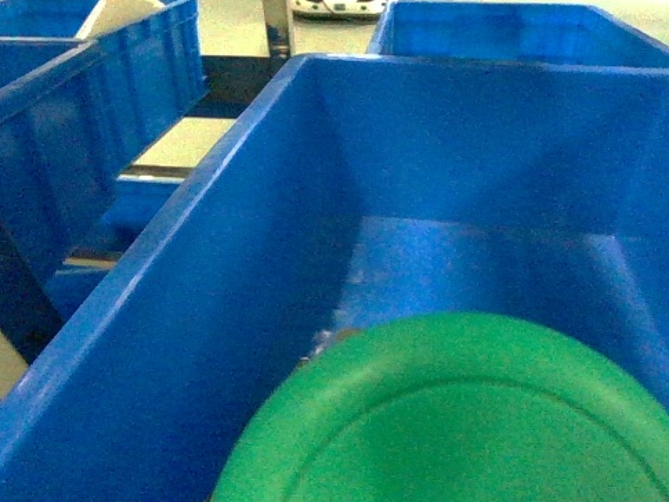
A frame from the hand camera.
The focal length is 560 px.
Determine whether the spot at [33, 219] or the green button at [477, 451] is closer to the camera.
the green button at [477, 451]
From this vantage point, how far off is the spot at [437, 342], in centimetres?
~8 cm
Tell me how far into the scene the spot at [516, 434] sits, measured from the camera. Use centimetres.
~8 cm
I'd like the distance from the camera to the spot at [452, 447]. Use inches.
~3 in
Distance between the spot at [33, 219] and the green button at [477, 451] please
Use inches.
~20 in
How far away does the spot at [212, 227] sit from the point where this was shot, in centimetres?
~31 cm
